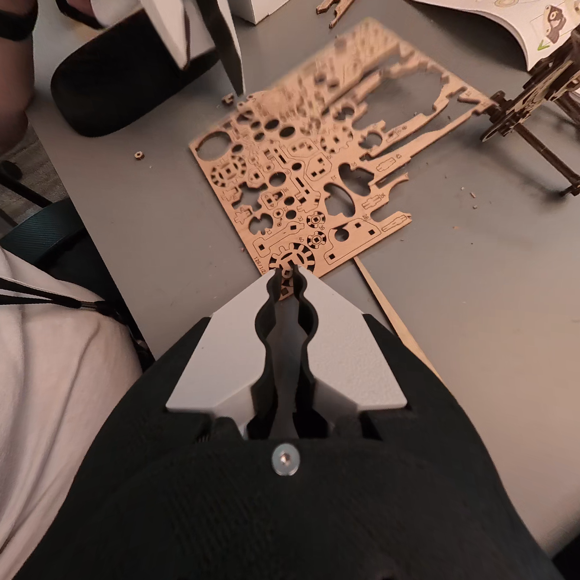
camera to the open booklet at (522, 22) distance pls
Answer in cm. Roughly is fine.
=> 18
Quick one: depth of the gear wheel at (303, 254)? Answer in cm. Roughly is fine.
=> 16
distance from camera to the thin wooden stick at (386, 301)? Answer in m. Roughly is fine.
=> 0.14
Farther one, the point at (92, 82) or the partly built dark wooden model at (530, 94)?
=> point at (92, 82)
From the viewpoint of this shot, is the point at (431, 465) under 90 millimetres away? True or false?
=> True.
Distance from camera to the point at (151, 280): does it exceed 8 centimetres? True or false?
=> True.
